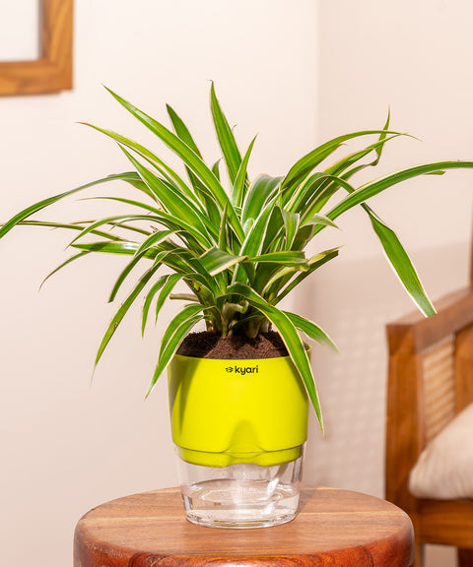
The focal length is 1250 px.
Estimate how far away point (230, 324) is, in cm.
103.2
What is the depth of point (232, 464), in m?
1.002
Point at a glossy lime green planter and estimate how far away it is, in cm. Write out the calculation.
Pixel: (237, 410)
Opposite edges: (169, 403), (306, 418)
Size in pixels = √((306 - 169)² + (418 - 403)²) = 138 px
True size ≈ 11.1 cm
Distance from the camera = focal length × true size / size in pixels = 1250 × 11.1 / 138 = 100.5 cm
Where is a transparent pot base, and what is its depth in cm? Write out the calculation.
Pixel: (241, 494)
Opposite edges: (182, 497), (299, 492)
Size in pixels = √((299 - 182)² + (497 - 492)²) = 117 px
True size ≈ 9.4 cm
Distance from the camera = focal length × true size / size in pixels = 1250 × 9.4 / 117 = 100.4 cm
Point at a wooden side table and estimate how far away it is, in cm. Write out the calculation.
Pixel: (254, 547)
Opposite edges: (74, 538), (411, 533)
Size in pixels = √((411 - 74)² + (538 - 533)²) = 337 px
True size ≈ 26.7 cm
Distance from the camera = focal length × true size / size in pixels = 1250 × 26.7 / 337 = 99.0 cm
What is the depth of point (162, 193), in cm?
102.3
